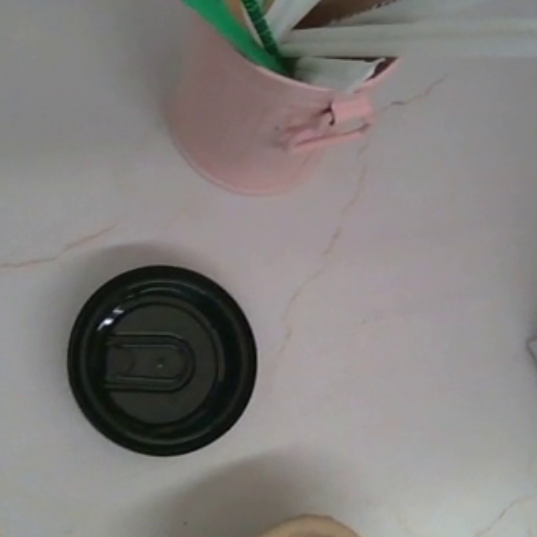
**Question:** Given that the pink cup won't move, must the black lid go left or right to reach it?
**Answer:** right

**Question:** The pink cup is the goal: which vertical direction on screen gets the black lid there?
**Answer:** up

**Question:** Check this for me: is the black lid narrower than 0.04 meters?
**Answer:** no

